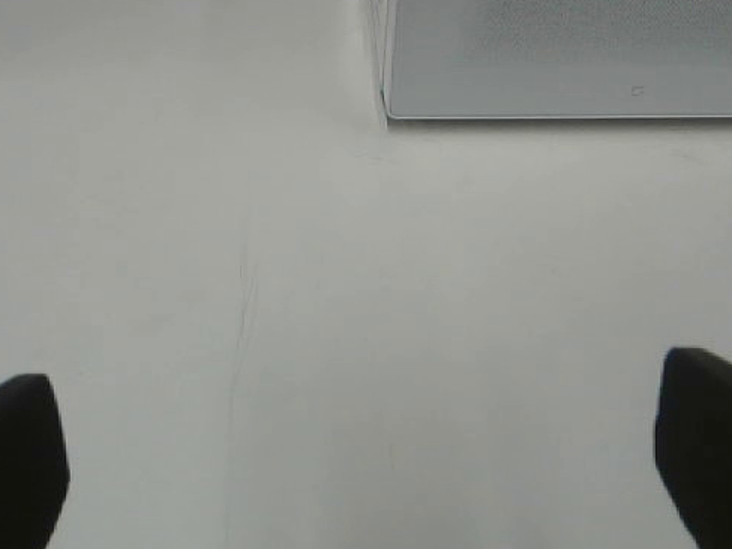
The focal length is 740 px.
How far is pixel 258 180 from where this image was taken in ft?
1.620

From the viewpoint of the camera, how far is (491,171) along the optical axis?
50.3cm

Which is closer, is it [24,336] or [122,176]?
[24,336]

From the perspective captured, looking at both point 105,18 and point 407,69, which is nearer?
point 407,69

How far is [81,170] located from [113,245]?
0.243ft

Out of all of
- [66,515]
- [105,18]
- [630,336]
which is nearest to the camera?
[66,515]

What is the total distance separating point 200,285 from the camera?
43.9 cm

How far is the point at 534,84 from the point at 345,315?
21.2 centimetres

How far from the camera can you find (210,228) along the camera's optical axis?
46.7 centimetres

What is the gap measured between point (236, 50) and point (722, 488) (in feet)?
1.774

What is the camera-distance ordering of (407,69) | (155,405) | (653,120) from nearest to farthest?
(155,405)
(407,69)
(653,120)

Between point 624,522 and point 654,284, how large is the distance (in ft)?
0.491

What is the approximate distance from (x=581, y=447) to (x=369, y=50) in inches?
13.88

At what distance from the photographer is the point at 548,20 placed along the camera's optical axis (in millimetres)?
461

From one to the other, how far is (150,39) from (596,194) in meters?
0.365

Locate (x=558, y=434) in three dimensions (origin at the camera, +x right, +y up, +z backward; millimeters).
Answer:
(99, -82, -388)

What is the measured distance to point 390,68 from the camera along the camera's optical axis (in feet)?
1.590

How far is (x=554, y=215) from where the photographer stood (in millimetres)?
480

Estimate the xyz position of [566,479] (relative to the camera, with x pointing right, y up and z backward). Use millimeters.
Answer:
(99, -101, -374)

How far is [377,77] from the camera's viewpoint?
0.560 meters

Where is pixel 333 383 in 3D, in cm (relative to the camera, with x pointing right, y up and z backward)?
(-1.7, -5.8, -40.2)

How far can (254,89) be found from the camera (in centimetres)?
55.3

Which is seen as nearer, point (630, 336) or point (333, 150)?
point (630, 336)
